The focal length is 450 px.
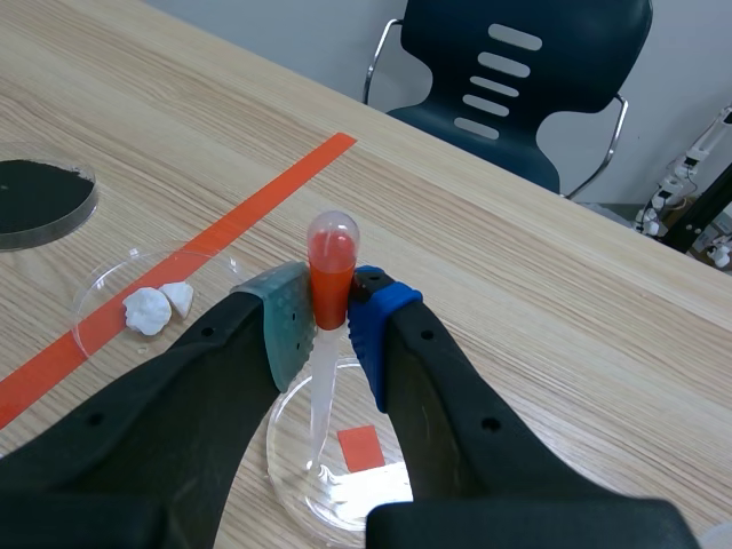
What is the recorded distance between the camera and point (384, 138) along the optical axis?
40.8 centimetres

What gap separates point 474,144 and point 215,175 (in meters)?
0.781

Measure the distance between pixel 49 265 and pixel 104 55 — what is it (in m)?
0.256

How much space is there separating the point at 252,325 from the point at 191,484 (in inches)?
1.15

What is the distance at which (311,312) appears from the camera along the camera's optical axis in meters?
0.114

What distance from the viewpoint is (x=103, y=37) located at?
42.4cm

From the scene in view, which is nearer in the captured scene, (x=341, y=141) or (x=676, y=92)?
(x=341, y=141)

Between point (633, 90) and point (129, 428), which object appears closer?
point (129, 428)

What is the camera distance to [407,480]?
213mm

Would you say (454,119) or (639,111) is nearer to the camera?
(454,119)

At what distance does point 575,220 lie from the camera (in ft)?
1.274

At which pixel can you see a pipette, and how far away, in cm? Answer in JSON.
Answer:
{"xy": [328, 264], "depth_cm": 9.7}

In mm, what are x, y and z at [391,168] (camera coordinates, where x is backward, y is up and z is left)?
(-380, 88, -16)

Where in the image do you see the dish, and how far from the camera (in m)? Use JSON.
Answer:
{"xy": [343, 495], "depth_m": 0.202}

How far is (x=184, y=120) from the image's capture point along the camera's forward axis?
0.364 m

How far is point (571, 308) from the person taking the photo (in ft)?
1.037

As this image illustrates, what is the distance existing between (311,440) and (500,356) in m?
0.128

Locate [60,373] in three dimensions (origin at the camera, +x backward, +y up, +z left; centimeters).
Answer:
(-21.2, -4.9, 15.0)

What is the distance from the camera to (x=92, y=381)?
213 mm
